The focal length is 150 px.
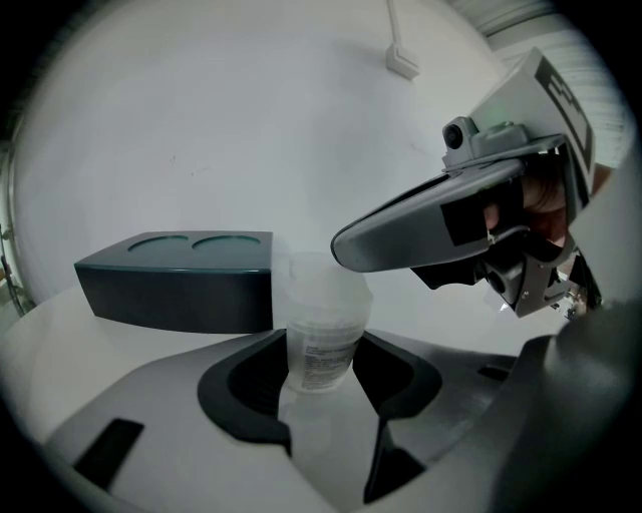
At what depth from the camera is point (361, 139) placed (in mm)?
284

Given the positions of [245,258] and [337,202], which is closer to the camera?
[245,258]

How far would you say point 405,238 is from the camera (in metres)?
0.062

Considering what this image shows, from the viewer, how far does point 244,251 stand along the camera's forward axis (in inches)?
5.88

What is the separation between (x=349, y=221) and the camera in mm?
346

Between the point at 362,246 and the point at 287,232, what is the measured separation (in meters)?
0.273

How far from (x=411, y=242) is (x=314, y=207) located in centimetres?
28.2

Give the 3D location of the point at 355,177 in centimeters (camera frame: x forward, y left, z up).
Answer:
(31.2, -7.7, 17.6)

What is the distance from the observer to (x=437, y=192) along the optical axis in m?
0.051

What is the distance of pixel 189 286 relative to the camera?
0.099 m

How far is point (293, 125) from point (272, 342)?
361 millimetres

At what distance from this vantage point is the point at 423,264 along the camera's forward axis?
0.063m

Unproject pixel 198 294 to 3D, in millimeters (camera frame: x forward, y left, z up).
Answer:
(103, 102, -31)

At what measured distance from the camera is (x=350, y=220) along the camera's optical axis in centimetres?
34.5

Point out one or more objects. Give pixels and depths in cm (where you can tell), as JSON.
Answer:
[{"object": "lid", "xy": [328, 285]}, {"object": "cotton swab container", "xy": [324, 351], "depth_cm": 7.0}]

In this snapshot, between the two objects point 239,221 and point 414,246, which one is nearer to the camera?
point 414,246

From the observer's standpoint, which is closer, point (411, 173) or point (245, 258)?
point (245, 258)

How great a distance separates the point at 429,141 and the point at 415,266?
0.479 m
